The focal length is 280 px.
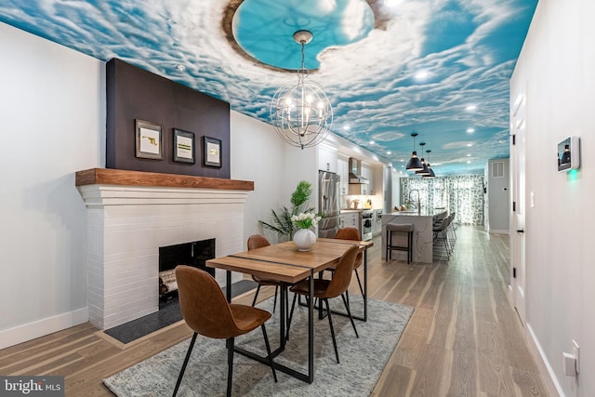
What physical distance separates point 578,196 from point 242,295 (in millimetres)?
3292

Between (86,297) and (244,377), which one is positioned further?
(86,297)

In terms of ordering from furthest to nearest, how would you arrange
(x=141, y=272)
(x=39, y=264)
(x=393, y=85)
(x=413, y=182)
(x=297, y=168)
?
(x=413, y=182) → (x=297, y=168) → (x=393, y=85) → (x=141, y=272) → (x=39, y=264)

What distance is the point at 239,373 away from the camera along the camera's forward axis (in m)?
2.02

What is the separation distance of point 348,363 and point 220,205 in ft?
8.46

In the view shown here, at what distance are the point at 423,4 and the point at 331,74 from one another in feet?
4.27

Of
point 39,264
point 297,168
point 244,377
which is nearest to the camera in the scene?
point 244,377

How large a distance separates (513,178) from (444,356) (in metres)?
2.35

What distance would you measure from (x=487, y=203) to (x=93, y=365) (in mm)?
11517

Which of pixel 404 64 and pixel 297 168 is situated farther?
pixel 297 168

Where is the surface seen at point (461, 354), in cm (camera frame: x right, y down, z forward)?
(130, 124, 225)

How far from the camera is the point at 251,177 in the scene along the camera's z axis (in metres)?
4.84

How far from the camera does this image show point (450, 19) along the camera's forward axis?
2287 mm

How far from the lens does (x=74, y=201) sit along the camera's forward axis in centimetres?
275

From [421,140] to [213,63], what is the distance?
5.27 m

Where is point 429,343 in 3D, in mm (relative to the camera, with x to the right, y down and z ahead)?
(1135, 1243, 2432)

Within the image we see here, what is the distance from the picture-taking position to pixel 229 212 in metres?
4.07

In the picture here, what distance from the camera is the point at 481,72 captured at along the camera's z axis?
3.26 meters

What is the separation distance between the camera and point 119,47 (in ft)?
8.80

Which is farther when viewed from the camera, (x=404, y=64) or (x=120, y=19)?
(x=404, y=64)

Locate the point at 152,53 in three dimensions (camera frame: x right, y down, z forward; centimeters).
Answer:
(-143, -142, 279)

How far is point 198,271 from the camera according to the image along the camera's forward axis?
1559mm

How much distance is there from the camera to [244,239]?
472 cm
